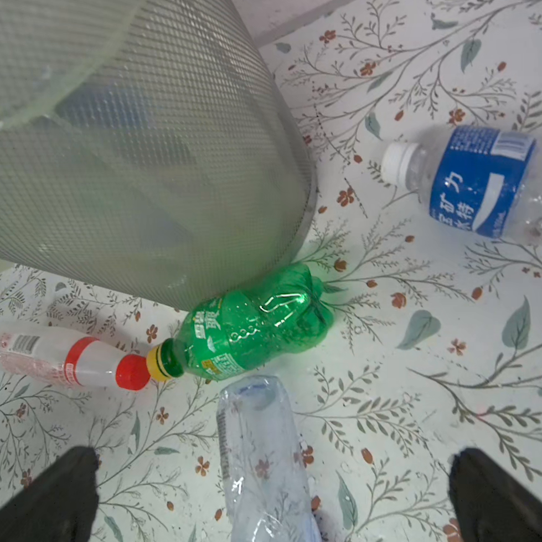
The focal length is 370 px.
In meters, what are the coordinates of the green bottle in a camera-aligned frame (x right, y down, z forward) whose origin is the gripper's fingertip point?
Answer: -0.009, -0.009, 0.180
